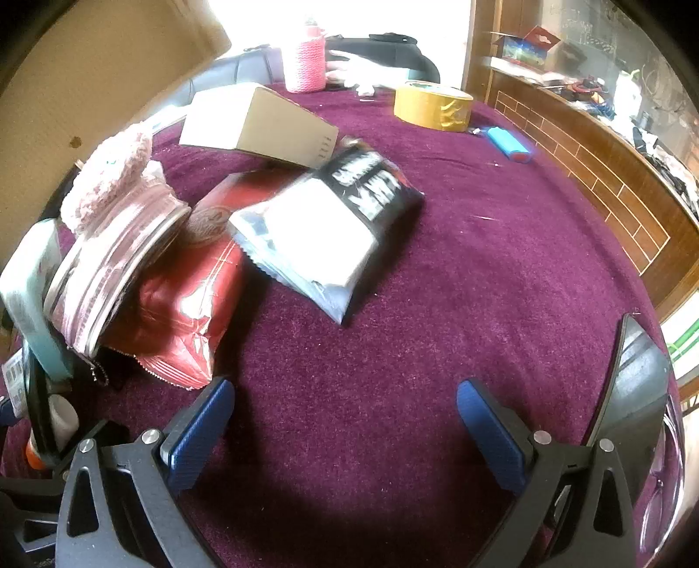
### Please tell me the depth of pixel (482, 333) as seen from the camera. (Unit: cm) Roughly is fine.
Close to 13cm.

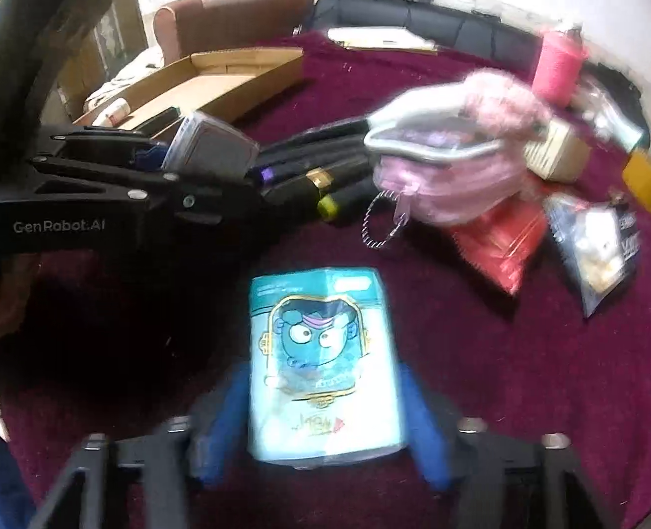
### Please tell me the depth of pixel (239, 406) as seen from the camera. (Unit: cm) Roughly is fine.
Close to 9cm.

